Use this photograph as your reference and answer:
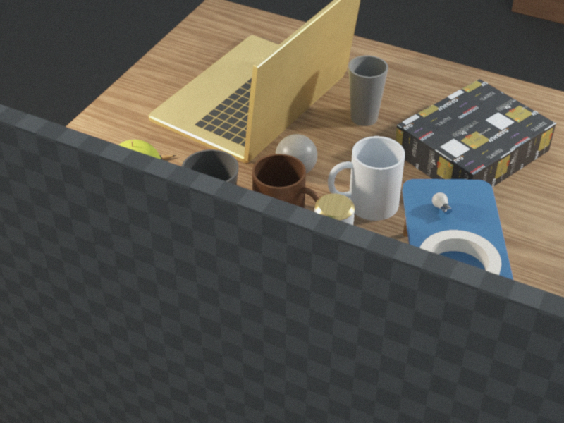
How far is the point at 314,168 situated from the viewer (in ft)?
5.02

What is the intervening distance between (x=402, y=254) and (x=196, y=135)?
2.931ft

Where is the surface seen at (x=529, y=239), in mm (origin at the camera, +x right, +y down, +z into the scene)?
(370, 42, 1412)

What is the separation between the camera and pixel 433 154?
1.48m

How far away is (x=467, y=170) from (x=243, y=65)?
0.50 m

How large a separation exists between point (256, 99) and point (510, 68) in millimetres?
1614

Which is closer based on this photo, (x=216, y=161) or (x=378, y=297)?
(x=378, y=297)

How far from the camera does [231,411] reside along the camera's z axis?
3.199ft

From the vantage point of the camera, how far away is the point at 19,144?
33.70 inches

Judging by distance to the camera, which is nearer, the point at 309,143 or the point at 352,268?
the point at 352,268

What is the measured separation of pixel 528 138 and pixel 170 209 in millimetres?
846

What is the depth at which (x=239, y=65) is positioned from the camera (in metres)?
1.73

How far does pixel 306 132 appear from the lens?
1.60 metres

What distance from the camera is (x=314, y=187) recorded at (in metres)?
1.50

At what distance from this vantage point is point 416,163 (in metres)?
1.52

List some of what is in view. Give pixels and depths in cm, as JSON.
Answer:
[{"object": "laptop", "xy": [273, 85], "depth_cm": 147.2}, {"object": "ball", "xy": [299, 149], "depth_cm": 146.9}]

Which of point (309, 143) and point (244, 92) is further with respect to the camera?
point (244, 92)

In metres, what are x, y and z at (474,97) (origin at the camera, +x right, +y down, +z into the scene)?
(0.322, -0.190, 1.575)
